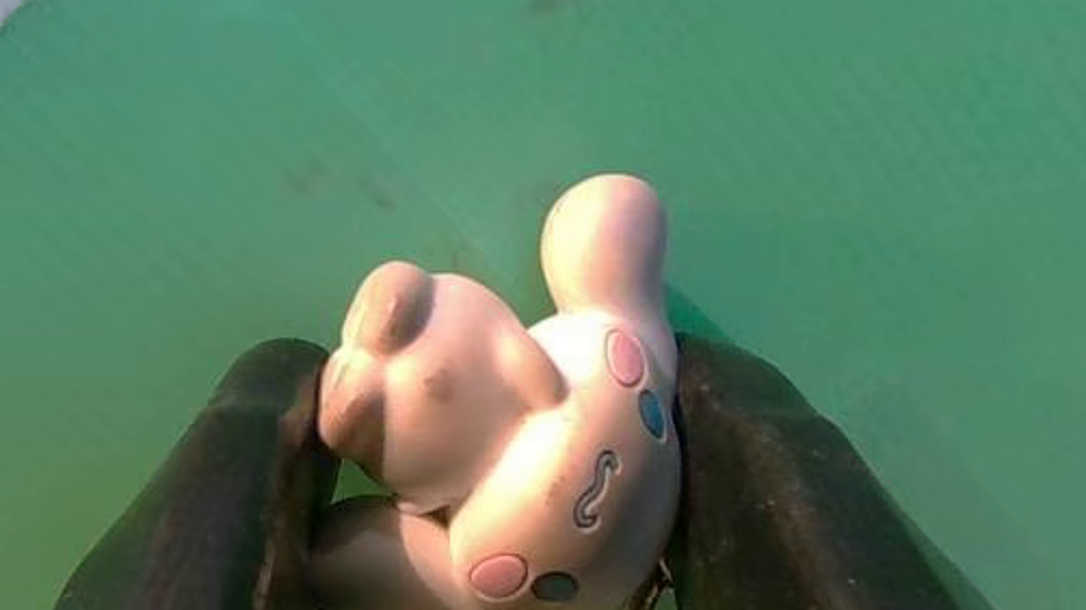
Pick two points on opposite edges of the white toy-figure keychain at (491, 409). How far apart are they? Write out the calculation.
Actual span ≈ 3.3 cm
Edges: (321, 409), (671, 409)
Span in pixels = 671 - 321 = 350 px
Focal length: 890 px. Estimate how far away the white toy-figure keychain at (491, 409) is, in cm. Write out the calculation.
Distance = focal length × actual span / span in pixels = 890 × 3.3 / 350 = 8.4 cm
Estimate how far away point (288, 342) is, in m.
0.098
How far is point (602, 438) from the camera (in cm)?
8.0
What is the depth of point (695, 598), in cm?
8.3
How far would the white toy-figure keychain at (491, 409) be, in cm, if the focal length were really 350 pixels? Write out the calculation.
Distance = focal length × actual span / span in pixels = 350 × 3.3 / 350 = 3.3 cm
